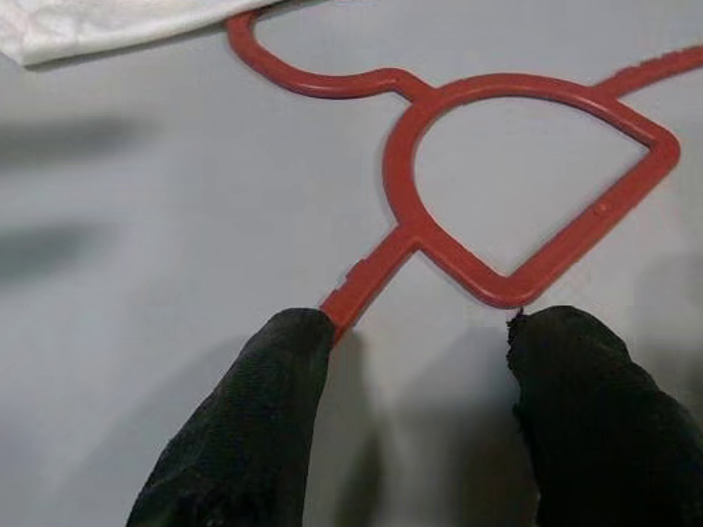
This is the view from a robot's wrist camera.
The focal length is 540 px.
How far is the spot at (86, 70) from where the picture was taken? 168 mm
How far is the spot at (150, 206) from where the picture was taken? 134 mm
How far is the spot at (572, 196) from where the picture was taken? 133 mm
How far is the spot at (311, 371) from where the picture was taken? 87 mm
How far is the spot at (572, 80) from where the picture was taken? 164 mm
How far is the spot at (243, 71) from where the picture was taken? 168 mm
